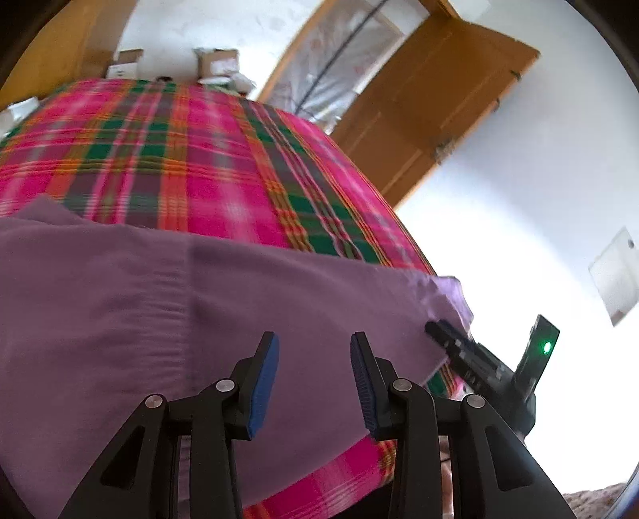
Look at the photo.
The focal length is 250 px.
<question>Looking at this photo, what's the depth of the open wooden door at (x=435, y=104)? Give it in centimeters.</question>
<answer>Approx. 113.4cm.</answer>
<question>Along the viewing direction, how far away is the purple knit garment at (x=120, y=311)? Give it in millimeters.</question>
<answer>Approx. 103mm.</answer>
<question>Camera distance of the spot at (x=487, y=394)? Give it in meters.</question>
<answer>Approx. 0.166m.</answer>
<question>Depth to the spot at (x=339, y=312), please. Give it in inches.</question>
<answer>Approx. 8.7in.</answer>
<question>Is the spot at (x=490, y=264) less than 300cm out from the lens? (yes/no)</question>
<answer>Yes.</answer>
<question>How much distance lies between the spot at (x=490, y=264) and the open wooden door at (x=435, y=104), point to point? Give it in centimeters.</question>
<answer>Approx. 104.6cm.</answer>
